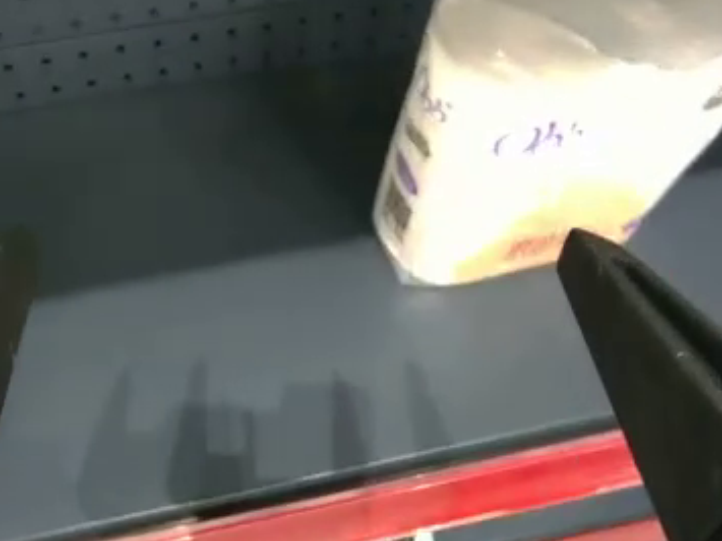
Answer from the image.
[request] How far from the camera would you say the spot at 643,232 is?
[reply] 421 millimeters.
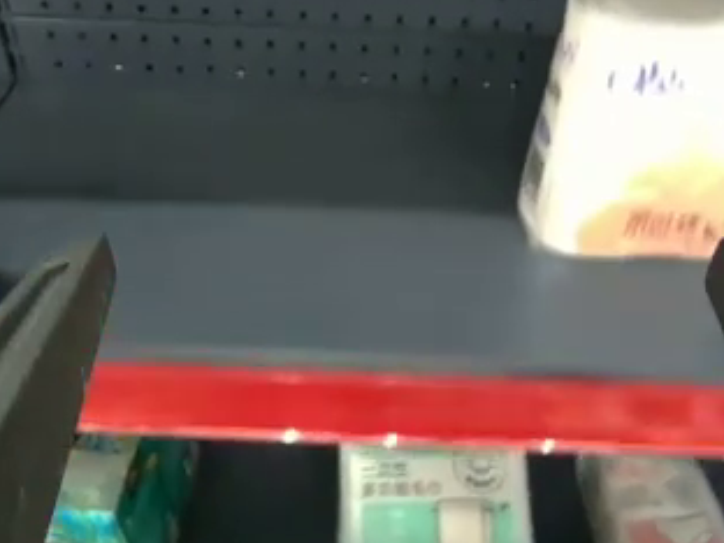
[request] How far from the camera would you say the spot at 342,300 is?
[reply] 444 millimeters.
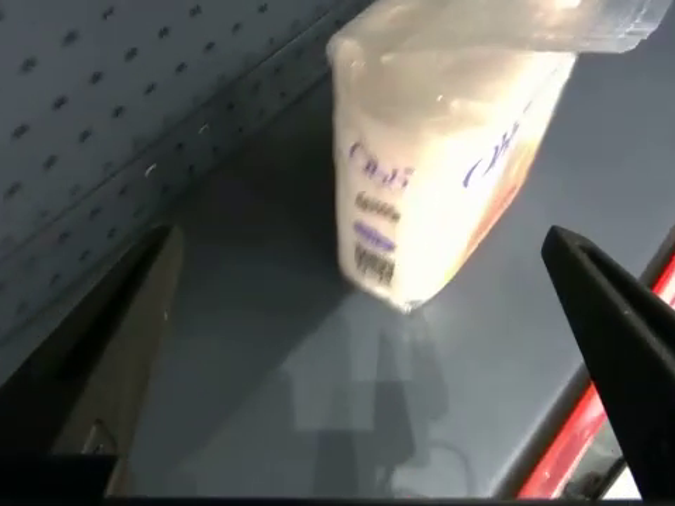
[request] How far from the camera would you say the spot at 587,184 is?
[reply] 315 millimeters.
